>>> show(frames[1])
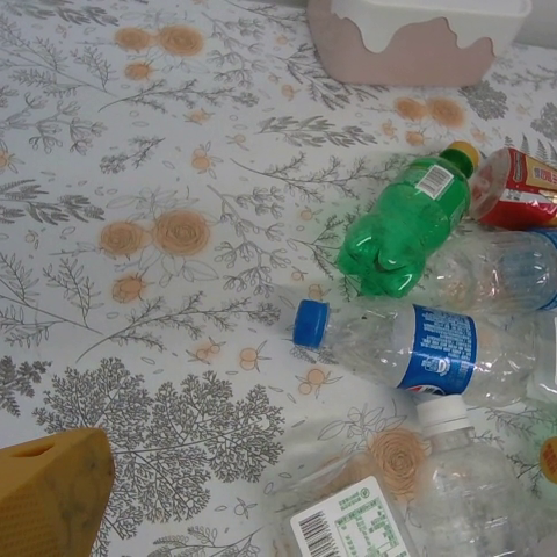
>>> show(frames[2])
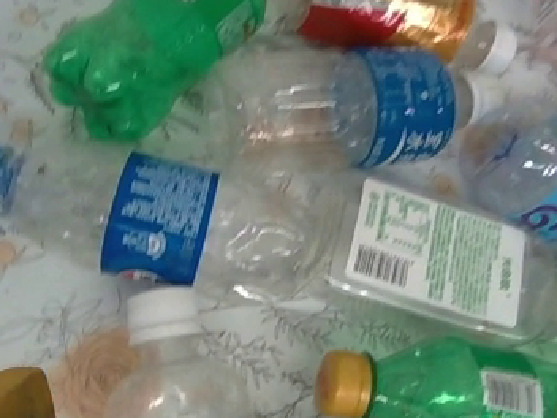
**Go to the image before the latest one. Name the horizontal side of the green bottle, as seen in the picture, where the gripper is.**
left

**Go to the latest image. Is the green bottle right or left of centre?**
left

